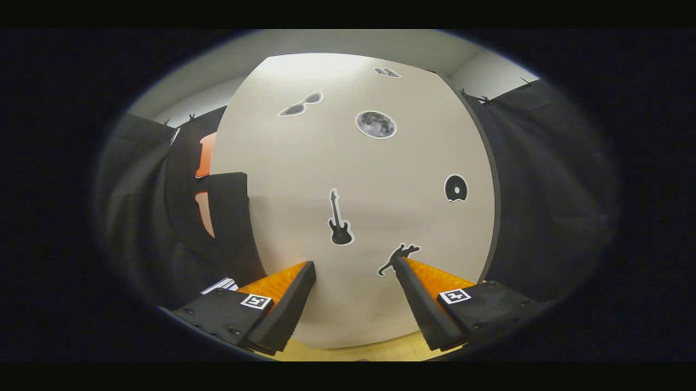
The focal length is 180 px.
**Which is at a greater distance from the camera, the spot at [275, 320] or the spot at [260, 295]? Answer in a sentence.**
When the spot at [275, 320] and the spot at [260, 295] are compared by camera distance, the farther is the spot at [260, 295].

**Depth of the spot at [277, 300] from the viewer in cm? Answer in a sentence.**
From where the picture was taken, the spot at [277, 300] is about 8.3 cm away.

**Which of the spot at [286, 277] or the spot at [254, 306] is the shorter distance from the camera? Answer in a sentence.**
Comparing the spot at [286, 277] with the spot at [254, 306], the nearer to the camera is the spot at [254, 306].

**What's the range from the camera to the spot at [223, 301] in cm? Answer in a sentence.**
The spot at [223, 301] appears at a camera distance of 6.0 cm.

